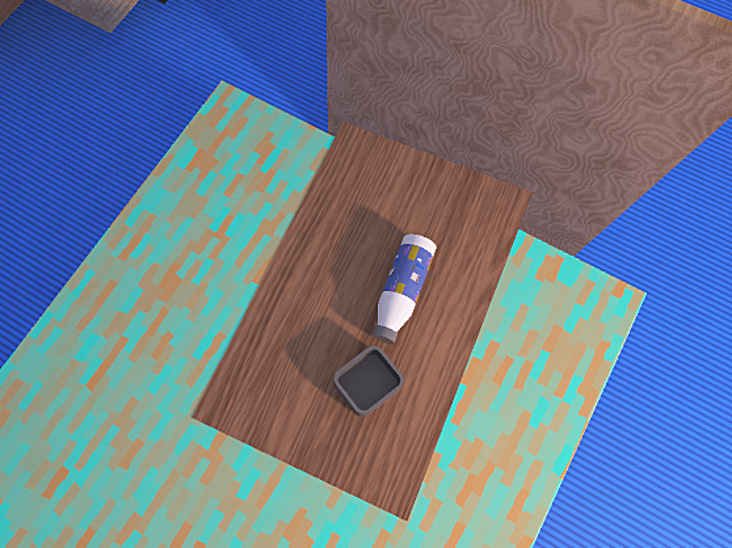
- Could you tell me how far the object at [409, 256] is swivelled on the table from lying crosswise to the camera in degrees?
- Around 70 deg.
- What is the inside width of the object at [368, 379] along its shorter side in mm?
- Around 56 millimeters.
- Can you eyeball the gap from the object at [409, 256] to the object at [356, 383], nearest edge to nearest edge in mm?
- Around 15 millimeters.
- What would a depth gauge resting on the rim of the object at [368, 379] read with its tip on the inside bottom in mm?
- Around 32 millimeters.
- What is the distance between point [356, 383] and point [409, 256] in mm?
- Around 180 millimeters.
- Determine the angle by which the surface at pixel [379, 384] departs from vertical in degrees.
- Around 90 deg.
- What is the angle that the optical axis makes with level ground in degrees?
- Around 70 deg.
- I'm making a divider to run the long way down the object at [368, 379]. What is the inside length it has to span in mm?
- Around 65 millimeters.
